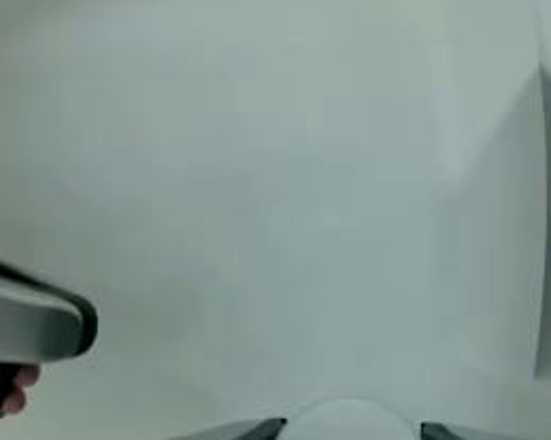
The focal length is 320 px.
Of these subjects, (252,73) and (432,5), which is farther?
(432,5)

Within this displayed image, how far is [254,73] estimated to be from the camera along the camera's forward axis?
12.62 inches

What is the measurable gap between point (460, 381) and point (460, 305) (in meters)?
0.154

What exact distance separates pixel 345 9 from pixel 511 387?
602 millimetres

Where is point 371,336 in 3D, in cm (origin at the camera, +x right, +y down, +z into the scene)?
(12.5, 15.8, 39.9)

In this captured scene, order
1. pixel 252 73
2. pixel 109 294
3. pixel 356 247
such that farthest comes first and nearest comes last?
pixel 356 247
pixel 252 73
pixel 109 294

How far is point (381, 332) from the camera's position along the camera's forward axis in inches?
16.00

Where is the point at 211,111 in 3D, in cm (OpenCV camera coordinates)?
(-6.1, -10.0, 30.5)

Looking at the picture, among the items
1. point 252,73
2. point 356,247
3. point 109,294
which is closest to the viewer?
point 109,294

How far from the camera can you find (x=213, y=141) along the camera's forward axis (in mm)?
308

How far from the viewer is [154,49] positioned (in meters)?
0.279

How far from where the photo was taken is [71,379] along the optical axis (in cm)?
25.4

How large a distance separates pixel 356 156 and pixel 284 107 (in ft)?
0.347

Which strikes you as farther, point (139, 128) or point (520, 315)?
point (520, 315)

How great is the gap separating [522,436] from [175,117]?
0.666m

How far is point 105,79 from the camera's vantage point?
0.862 ft

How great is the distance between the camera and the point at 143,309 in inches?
11.28

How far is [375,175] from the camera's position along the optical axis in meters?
0.393

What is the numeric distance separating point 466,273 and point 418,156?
0.205 m

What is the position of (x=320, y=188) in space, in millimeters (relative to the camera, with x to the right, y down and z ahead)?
(49, -36, 361)

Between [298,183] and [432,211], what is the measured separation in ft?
0.741

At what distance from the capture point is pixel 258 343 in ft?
1.098
